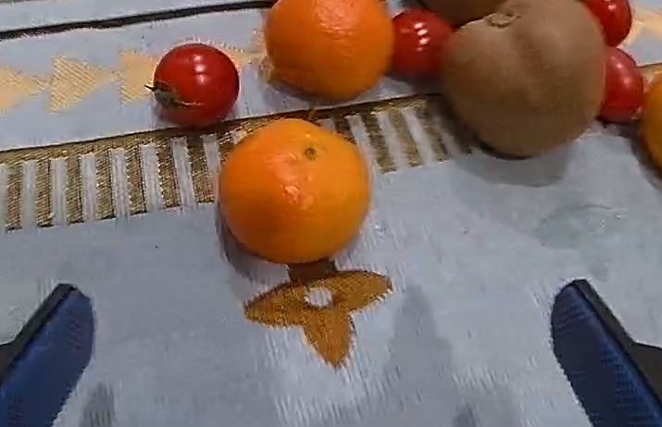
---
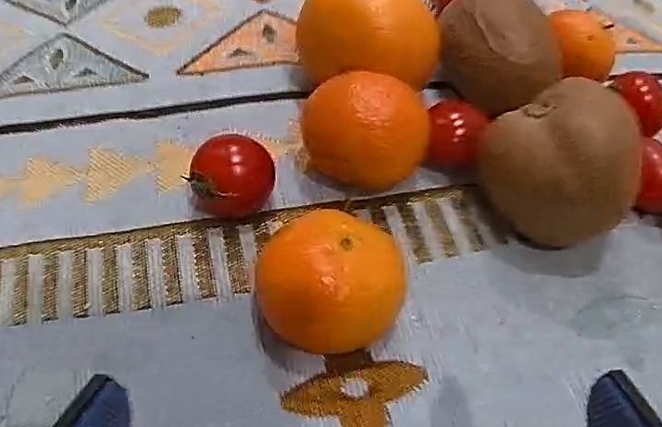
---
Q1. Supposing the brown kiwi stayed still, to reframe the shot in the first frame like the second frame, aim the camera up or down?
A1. up

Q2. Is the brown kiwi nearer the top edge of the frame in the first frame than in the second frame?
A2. yes

